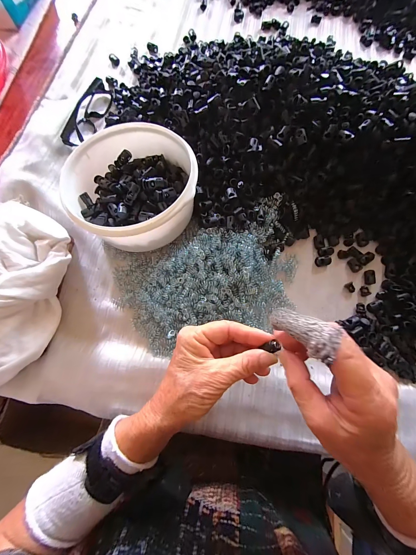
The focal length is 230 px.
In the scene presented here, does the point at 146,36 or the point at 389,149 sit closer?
the point at 389,149

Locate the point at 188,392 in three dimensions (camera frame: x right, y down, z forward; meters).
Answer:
(-0.017, 0.097, 0.198)

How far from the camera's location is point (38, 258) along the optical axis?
11.50 inches

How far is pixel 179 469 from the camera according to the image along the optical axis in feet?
0.947

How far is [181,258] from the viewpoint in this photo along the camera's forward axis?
0.310 meters

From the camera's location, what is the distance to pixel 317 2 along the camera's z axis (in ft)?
1.634

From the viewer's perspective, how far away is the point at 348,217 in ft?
1.110

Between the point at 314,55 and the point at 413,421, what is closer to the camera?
the point at 413,421

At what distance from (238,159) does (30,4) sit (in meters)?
0.589

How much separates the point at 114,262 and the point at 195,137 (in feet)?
0.690

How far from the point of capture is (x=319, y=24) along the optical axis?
0.485m

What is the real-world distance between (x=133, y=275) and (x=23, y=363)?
0.158m

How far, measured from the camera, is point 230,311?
300 millimetres

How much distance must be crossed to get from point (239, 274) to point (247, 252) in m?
0.030

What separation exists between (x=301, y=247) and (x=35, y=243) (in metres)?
0.357

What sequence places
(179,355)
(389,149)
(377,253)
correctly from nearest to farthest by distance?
(179,355) < (389,149) < (377,253)

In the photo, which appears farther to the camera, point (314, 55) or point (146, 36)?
point (146, 36)

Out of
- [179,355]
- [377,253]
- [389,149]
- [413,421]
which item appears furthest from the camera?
[377,253]

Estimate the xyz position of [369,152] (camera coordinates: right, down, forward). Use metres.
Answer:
(0.212, -0.165, 0.308)

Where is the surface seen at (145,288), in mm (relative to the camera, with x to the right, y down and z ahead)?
(-82, 14, 305)

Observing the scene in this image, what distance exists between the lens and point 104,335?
0.996 feet

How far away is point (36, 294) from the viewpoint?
272 millimetres

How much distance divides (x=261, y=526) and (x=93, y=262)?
0.367 m
